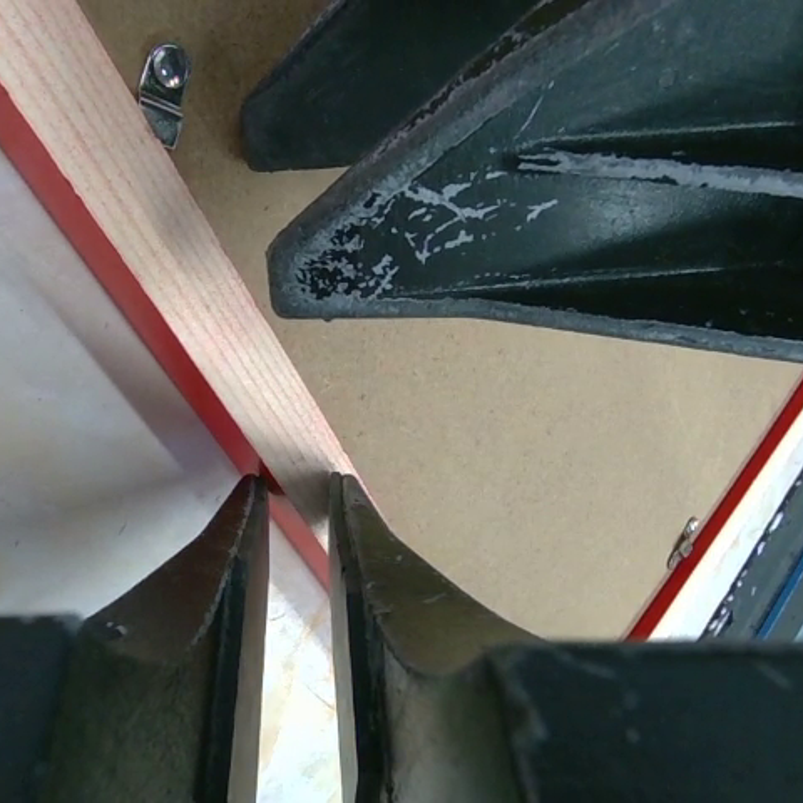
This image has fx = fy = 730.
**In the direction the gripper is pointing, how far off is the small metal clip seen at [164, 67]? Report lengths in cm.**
Approx. 4.0 cm.

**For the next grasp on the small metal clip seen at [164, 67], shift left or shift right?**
Left.

